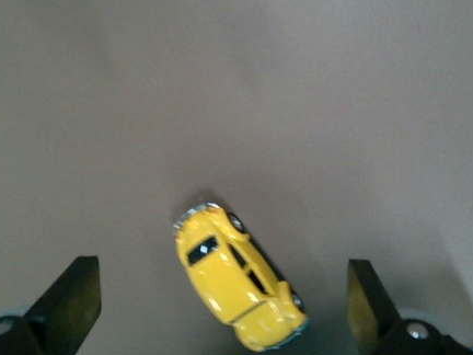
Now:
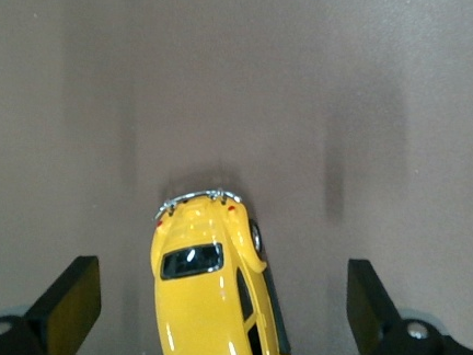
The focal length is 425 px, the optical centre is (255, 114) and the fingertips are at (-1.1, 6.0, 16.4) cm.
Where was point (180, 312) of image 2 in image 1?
[209, 283]
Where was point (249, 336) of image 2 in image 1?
[251, 278]
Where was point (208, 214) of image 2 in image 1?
[202, 220]
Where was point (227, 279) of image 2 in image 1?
[226, 253]
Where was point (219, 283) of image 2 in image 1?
[221, 257]
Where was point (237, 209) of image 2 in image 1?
[217, 211]
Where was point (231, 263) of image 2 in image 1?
[223, 242]
